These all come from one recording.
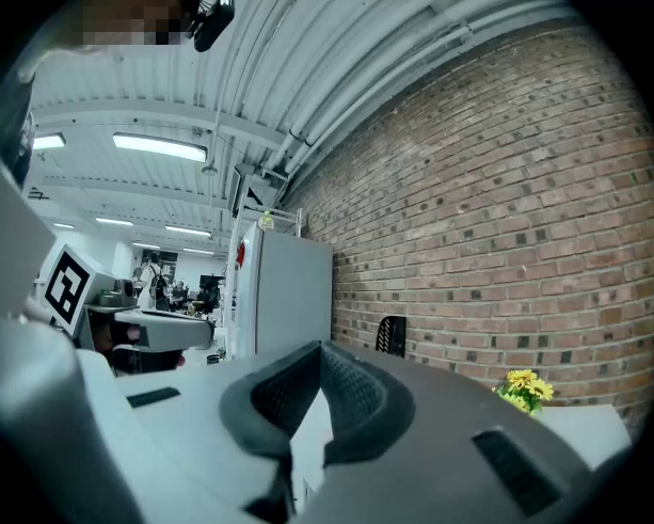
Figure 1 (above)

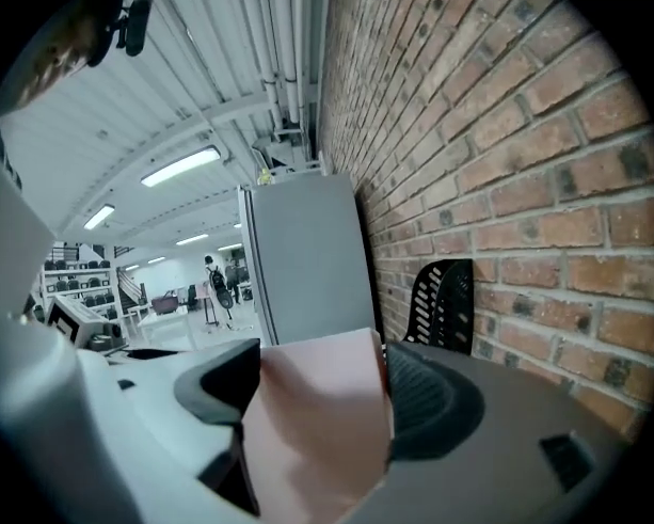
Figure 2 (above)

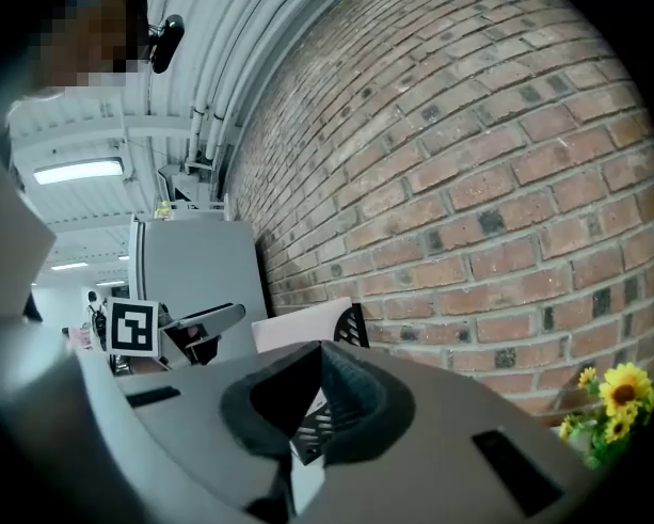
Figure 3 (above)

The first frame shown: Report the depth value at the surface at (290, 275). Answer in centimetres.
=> 89.8
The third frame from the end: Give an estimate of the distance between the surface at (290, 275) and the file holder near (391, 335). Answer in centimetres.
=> 62.0
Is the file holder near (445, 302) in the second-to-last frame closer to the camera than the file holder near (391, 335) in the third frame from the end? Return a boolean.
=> True
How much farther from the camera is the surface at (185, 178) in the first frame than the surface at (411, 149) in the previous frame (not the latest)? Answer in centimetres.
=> 163.8
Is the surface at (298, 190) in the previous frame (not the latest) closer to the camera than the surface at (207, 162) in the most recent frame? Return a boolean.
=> True
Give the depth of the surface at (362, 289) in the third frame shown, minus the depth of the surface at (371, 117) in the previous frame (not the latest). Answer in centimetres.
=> -10.2
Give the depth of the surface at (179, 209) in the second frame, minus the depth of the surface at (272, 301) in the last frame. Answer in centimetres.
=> 199.7
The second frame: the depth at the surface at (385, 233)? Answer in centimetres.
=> 64.8
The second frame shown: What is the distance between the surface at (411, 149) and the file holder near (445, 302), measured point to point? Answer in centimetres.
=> 40.2
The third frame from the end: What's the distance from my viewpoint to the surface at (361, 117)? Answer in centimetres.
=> 109.2
